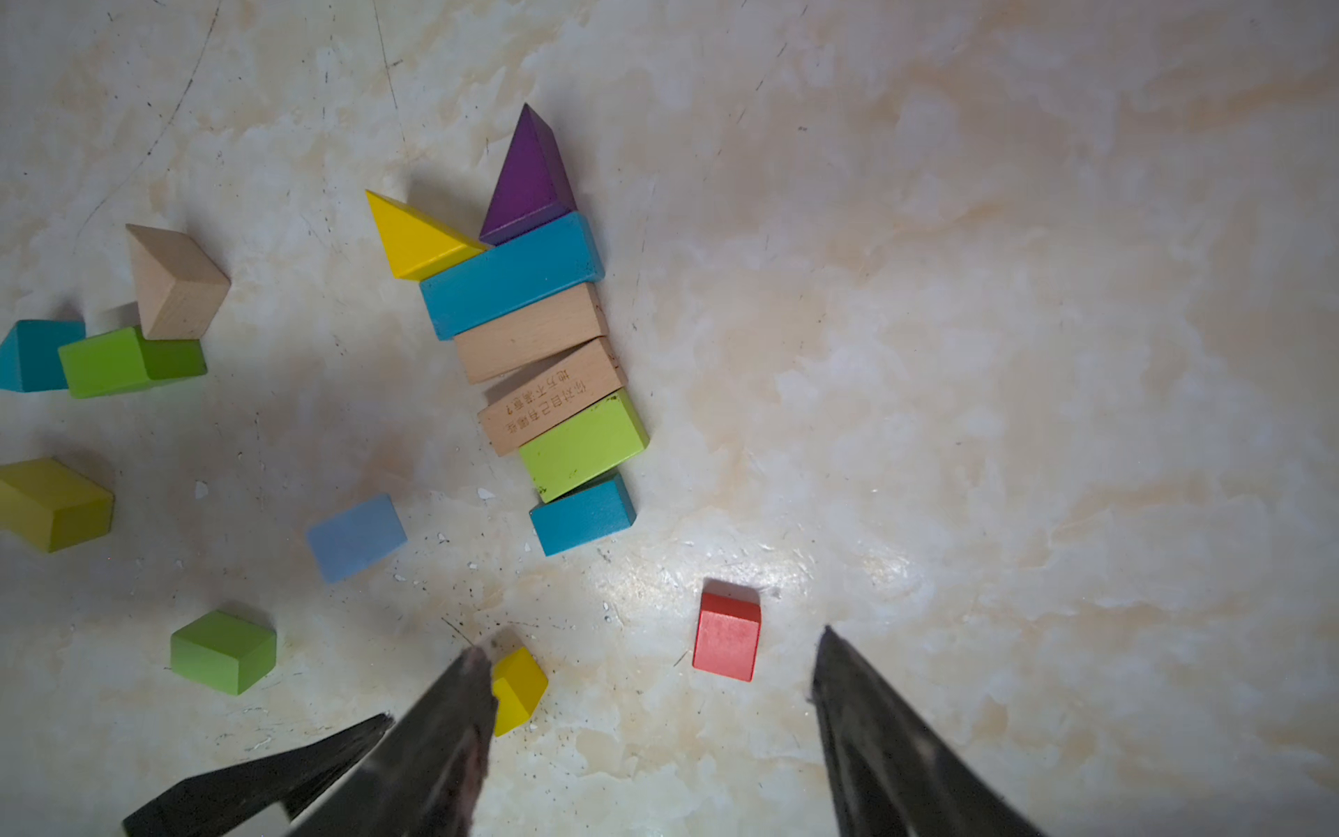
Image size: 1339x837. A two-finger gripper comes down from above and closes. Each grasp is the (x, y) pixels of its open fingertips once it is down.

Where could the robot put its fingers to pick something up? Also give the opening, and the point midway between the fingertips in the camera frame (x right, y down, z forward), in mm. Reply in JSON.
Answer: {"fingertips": [[216, 590], [259, 700]], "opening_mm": 72, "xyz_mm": [-270, 144, 303]}

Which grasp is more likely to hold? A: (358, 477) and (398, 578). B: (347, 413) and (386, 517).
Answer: A

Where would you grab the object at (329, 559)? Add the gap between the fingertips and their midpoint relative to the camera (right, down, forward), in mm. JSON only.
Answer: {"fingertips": [[349, 463], [396, 595]], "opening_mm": 76, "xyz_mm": [-164, 67, 271]}

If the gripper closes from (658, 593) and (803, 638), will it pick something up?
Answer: Yes

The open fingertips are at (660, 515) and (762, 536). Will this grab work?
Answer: No

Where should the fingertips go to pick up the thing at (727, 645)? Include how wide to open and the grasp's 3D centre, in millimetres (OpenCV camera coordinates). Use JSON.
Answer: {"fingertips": [[677, 619], [778, 642]], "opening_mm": 52, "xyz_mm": [37, 108, 243]}

